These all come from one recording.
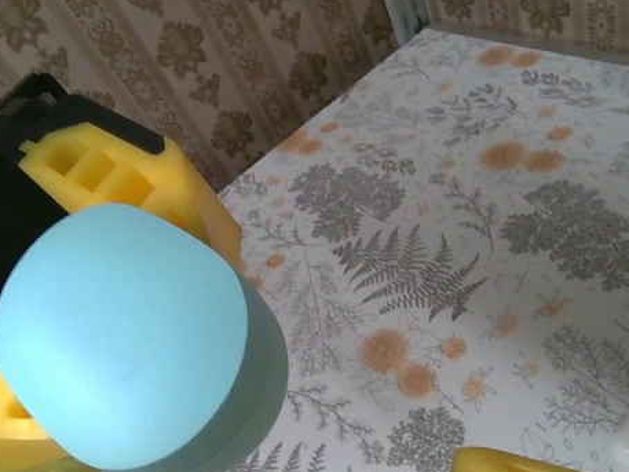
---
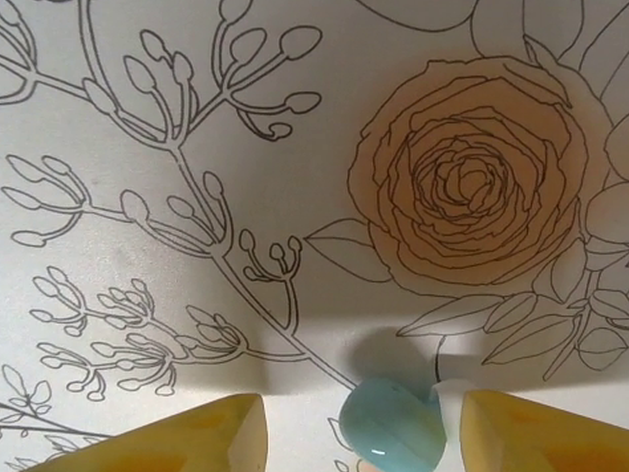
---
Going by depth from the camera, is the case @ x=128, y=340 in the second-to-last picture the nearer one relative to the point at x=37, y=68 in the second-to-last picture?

Yes

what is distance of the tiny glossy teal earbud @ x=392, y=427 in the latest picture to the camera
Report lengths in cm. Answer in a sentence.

In camera coordinates, the tiny glossy teal earbud @ x=392, y=427 in the latest picture has a depth of 8.7 cm.

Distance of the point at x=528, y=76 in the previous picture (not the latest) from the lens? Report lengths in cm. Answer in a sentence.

Seen from the camera, the point at x=528, y=76 in the previous picture (not the latest) lies at a depth of 62.4 cm.

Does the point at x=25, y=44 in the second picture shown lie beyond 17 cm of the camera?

No

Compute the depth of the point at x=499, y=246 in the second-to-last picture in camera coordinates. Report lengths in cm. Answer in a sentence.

The distance from the camera to the point at x=499, y=246 in the second-to-last picture is 48.0 cm.

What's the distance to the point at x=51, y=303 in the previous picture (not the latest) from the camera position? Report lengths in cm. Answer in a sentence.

In camera coordinates, the point at x=51, y=303 in the previous picture (not the latest) has a depth of 8.9 cm.

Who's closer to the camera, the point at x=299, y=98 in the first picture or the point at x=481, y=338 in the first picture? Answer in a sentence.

Looking at the point at x=299, y=98 in the first picture and the point at x=481, y=338 in the first picture, the camera sits closer to the point at x=481, y=338 in the first picture.

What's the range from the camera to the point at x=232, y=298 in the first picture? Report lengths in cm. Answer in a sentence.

The z-distance from the camera to the point at x=232, y=298 in the first picture is 8.5 cm.

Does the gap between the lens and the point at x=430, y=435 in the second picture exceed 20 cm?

No

